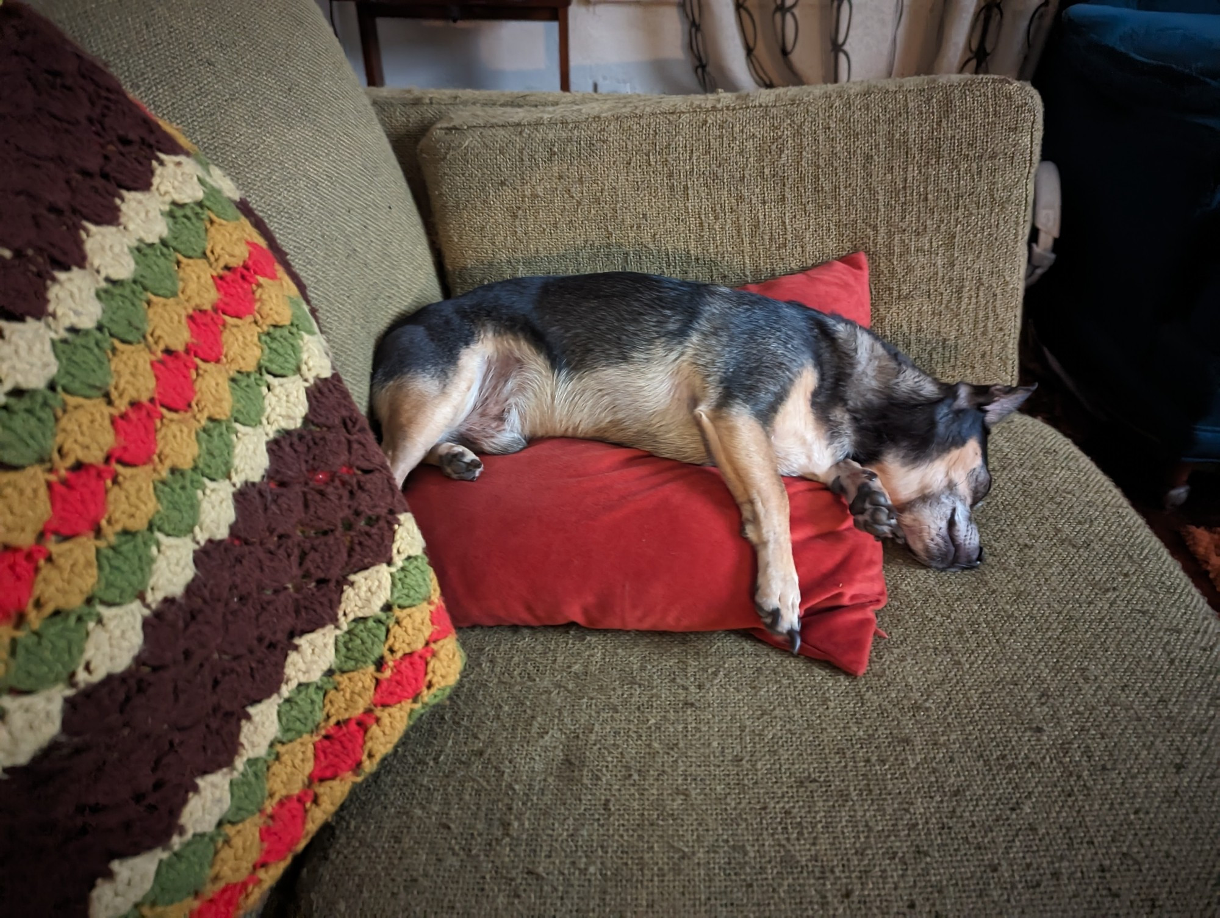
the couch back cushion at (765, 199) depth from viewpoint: 95 centimeters
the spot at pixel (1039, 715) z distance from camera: 67 centimeters
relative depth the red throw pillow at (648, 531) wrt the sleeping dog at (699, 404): -16 centimeters
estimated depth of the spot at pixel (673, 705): 69 centimeters
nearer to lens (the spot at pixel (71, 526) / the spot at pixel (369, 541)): the spot at pixel (71, 526)
